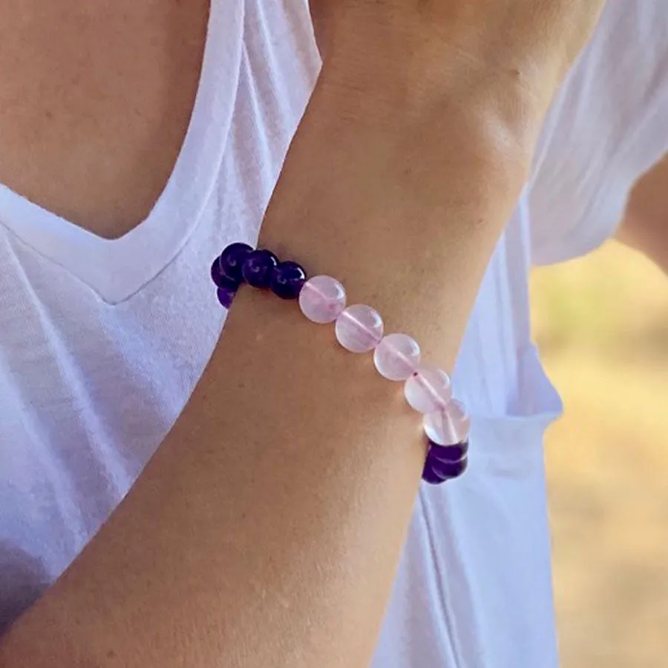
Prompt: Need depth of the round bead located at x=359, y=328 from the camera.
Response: 30.6 centimetres

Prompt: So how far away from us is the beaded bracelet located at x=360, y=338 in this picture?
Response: 30.7 centimetres

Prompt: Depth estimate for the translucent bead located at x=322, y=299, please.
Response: 30.4 centimetres

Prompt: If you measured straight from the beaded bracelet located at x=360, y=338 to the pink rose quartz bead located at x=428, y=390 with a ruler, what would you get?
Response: 1.9 centimetres

